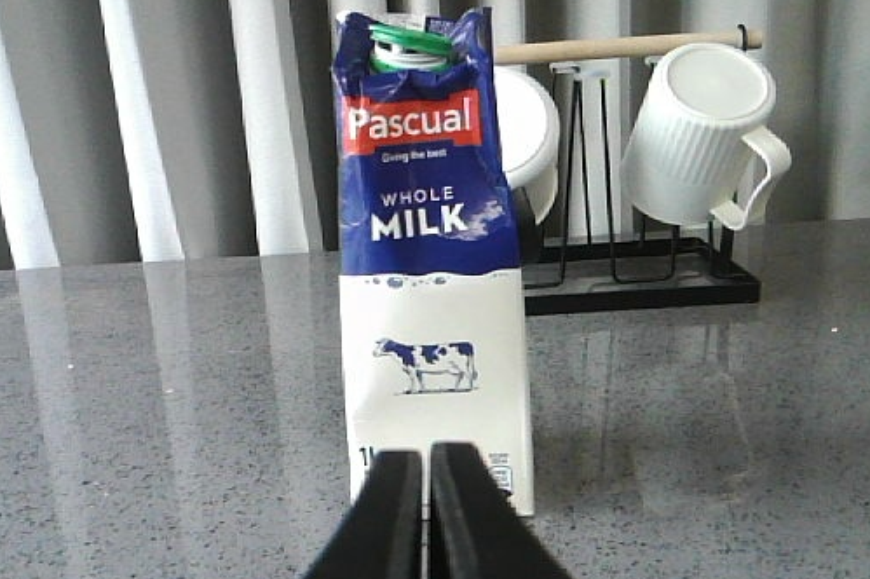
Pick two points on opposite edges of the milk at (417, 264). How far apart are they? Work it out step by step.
True span ≈ 6.4 cm
Opposite edges: (342, 269), (517, 259)
Span in the image = √((517 − 342)² + (269 − 259)²) = 175 px
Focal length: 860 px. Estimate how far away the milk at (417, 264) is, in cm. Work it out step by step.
Distance from the camera = focal length × true span / span in the image = 860 × 6.4 / 175 = 31.5 cm
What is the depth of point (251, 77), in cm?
72.8
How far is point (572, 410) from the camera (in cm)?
44.2
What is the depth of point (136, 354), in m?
0.56
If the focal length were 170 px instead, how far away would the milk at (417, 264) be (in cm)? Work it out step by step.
Distance from the camera = focal length × true span / span in the image = 170 × 6.4 / 175 = 6.2 cm
